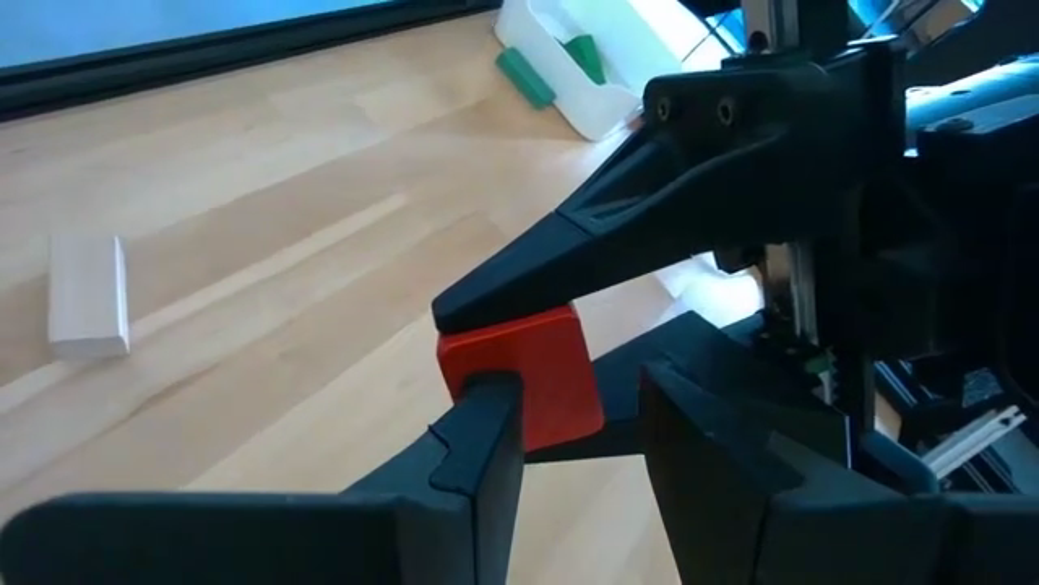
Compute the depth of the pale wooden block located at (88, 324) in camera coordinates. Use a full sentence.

The estimated depth of the pale wooden block located at (88, 324) from the camera is 0.265 m.

